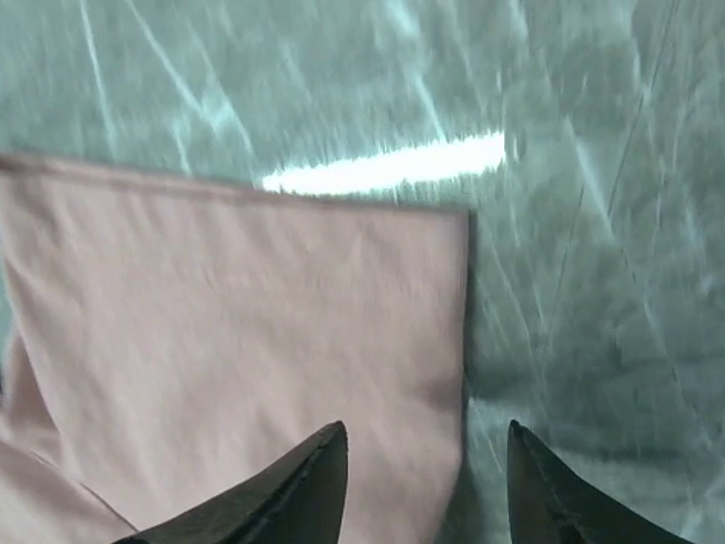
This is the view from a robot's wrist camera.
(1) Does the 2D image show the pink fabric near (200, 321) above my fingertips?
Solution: yes
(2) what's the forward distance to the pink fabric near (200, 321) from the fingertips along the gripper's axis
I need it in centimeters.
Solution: 4.7 cm
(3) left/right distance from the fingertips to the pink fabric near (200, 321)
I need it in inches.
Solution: left by 2.8 in
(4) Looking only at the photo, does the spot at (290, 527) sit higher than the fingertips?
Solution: no
